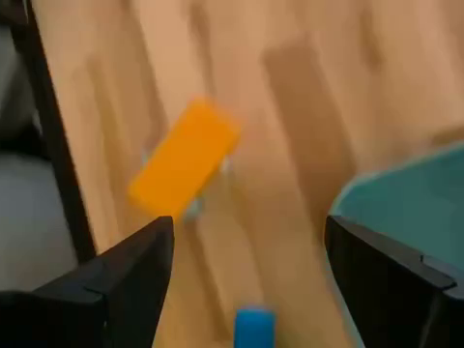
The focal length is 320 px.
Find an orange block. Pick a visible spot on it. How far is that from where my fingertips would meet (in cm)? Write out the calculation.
Where the fingertips would meet: pixel (254, 228), depth ≈ 10.9 cm
Orange block: pixel (186, 158), depth ≈ 15.4 cm
Ahead = object depth − fingertip depth = 15.4 − 10.9 = 4.5 cm
Right of the fingertips ≈ -2.9 cm
Down from the fingertips ≈ -2.7 cm
Total distance = √(ahead² + right² + down²) = √(4.5² + (-2.9)² + (-2.7)²) = 6.0 cm
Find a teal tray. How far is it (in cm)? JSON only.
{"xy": [449, 202], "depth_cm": 22.5}
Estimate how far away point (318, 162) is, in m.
0.245
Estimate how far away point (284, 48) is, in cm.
24.9
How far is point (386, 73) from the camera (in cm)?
23.5
